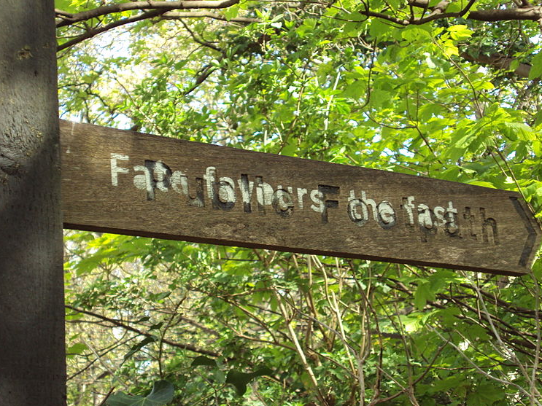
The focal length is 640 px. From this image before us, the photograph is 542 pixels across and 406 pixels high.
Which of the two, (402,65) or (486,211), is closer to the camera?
(486,211)

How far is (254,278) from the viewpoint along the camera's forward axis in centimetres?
341

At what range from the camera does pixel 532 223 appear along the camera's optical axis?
2189 mm

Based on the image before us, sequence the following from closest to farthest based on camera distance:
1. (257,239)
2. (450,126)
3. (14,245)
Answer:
1. (14,245)
2. (257,239)
3. (450,126)

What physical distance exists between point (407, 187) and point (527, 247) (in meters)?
0.53

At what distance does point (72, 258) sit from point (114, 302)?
21.4 feet

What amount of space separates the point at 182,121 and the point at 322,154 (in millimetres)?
816

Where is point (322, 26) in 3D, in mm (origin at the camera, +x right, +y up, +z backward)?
(297, 1028, -3716)

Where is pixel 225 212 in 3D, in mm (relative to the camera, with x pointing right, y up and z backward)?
(-114, -24, -1582)

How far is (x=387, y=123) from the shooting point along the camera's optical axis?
4327 mm

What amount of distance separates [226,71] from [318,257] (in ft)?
4.36

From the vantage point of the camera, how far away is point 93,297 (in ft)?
11.6

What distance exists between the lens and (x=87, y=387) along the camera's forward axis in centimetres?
998

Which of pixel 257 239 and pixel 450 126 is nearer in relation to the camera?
pixel 257 239

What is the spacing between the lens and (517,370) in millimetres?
3551

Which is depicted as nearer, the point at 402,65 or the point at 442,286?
the point at 442,286

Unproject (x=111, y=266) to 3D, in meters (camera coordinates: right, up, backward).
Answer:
(-1.19, -0.47, -4.75)

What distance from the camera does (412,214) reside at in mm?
1922

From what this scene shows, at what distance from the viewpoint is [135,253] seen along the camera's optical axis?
4.01 meters

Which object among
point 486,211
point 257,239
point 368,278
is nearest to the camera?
point 257,239

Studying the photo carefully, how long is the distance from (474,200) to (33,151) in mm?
1396

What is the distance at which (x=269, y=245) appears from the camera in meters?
1.63

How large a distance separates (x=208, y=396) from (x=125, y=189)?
1.57 metres
